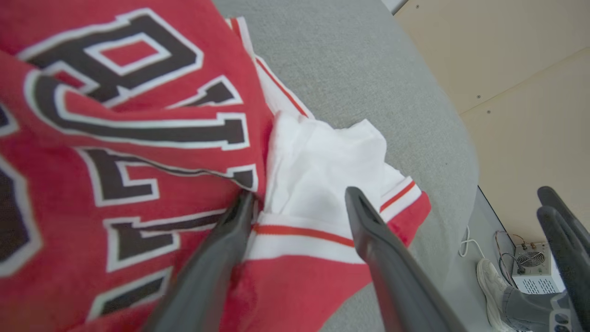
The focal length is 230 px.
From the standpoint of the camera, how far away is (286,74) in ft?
0.656

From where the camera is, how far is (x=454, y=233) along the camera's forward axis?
260 millimetres

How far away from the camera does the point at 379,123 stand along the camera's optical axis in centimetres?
24.8

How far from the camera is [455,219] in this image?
27.5cm

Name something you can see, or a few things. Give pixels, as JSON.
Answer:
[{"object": "garment", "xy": [138, 138]}]

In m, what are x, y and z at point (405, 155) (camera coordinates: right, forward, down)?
(0.129, 0.260, -0.006)

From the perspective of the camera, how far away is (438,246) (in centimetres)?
23.4

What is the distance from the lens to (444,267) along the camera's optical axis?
222 mm

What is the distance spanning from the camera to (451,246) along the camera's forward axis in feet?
0.810

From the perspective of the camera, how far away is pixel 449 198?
0.285 meters

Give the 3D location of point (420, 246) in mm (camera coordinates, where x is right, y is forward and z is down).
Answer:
(122, 215, 82)
